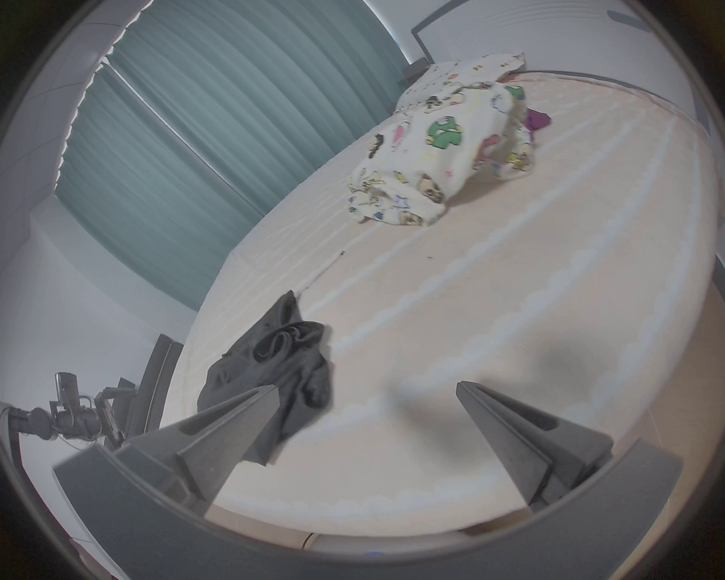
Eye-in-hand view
Comparing the surface at column 506, row 193 with the surface at column 534, row 344, the object at greater depth is the surface at column 506, row 193.
Looking at the surface at column 223, row 260 and the surface at column 290, row 114, what sits nearer the lens is the surface at column 290, row 114.
Judging by eye, the surface at column 490, row 232 is 17.4cm from the camera.
In this image, the depth of the surface at column 358, row 435 is roughly 13.9cm.
The surface at column 199, row 275 sits 176.1cm from the camera.
